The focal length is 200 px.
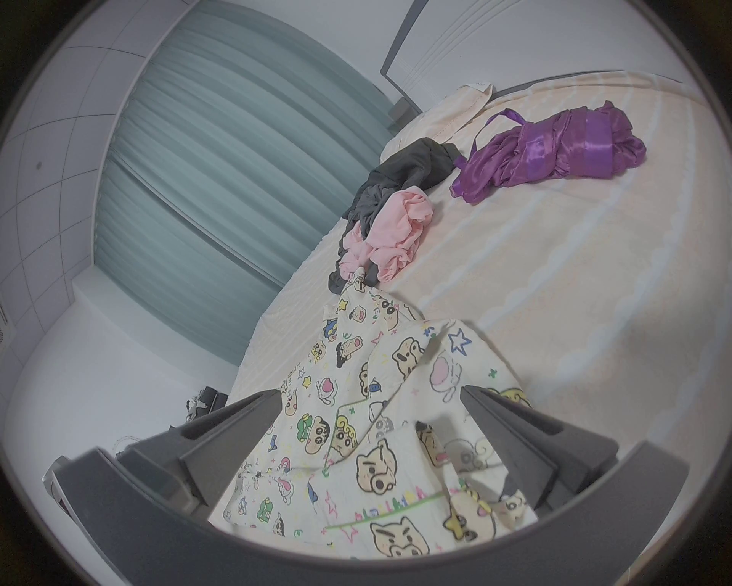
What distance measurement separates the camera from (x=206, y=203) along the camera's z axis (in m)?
1.272

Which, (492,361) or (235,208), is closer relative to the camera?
(492,361)

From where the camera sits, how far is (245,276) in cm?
165.6

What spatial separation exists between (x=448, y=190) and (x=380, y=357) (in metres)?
0.354

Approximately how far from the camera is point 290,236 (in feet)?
5.081

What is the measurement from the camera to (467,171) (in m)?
0.265

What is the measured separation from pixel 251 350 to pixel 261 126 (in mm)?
1577

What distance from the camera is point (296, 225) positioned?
1514mm

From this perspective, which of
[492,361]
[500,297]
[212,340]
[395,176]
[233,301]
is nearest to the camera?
[492,361]

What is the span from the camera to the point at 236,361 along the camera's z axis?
221.7 centimetres

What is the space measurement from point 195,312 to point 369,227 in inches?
92.83

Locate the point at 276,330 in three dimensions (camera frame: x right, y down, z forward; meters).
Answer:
(-0.394, 0.166, 0.820)

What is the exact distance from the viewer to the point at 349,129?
4.005 feet

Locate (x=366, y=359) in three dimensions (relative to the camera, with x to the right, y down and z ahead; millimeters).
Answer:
(1, 90, 255)

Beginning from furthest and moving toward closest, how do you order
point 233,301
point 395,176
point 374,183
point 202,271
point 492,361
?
point 233,301, point 202,271, point 374,183, point 395,176, point 492,361

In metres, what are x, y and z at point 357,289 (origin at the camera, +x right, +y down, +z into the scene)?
(-0.014, -0.005, 0.353)

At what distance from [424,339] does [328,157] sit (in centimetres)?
155.7

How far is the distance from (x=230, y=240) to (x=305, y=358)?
1.615 meters

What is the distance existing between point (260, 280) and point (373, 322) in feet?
5.670

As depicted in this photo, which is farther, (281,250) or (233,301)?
(233,301)

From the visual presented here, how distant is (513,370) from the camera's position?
0.126 m

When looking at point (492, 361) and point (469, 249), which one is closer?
point (492, 361)

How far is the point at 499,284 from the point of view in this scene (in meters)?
0.178
